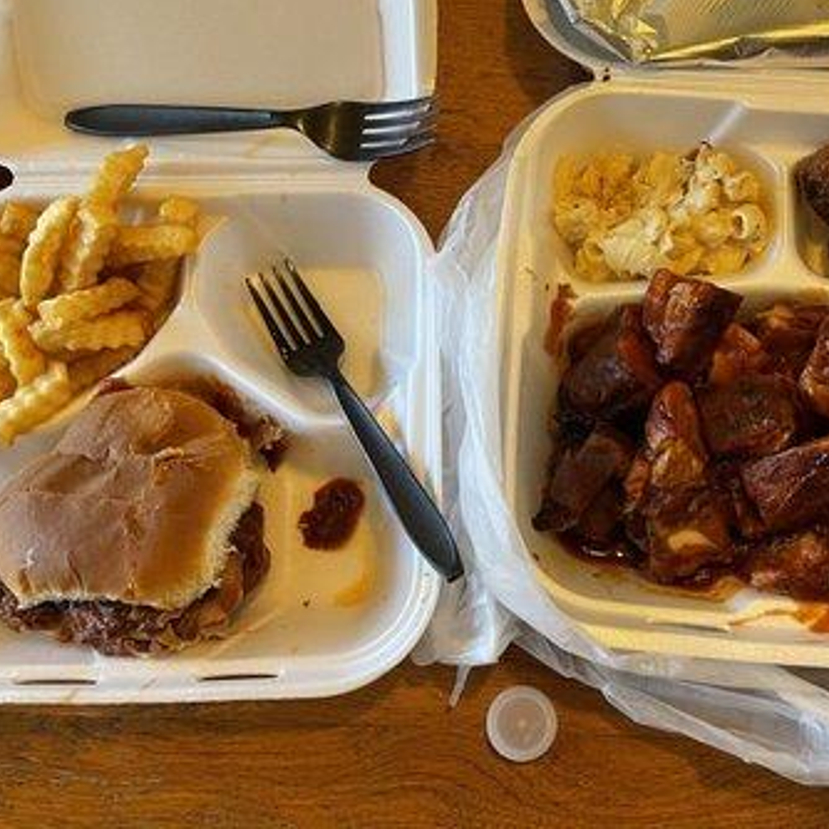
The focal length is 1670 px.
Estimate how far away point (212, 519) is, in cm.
62.5
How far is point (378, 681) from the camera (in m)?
0.63
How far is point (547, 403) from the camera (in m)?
0.67
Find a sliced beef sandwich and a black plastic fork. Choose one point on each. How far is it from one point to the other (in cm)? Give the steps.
Sliced beef sandwich: at (130, 527), depth ≈ 61.0 cm
Black plastic fork: at (313, 122), depth ≈ 70.8 cm
Difference in the image plane ≈ 16.9 cm
Depth difference = 70.8 - 61.0 = 9.8 cm
Total distance = √(difference in the image plane² + depth difference²) = √(16.9² + 9.8²) = 19.5 cm
